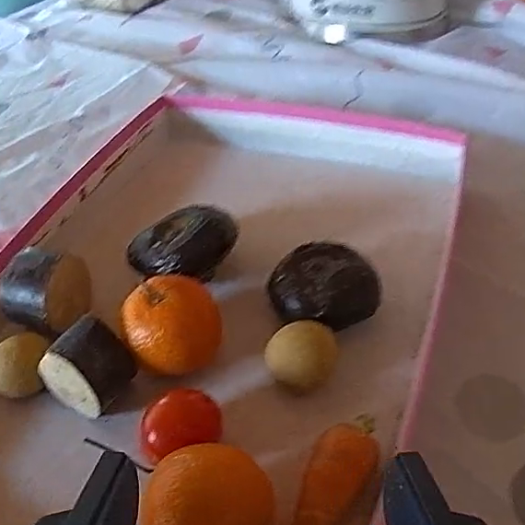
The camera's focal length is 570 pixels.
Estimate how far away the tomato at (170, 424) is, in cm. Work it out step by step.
Actual size ≈ 2.8 cm
Endpoints: (139, 437), (218, 407)
Apparent size = √((218 − 139)² + (437 − 407)²) = 85 px
Distance = focal length × actual size ÷ apparent size = 570 × 2.8 ÷ 85 = 18.8 cm
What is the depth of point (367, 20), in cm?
42.6
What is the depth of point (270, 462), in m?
0.193
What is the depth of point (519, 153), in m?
0.312
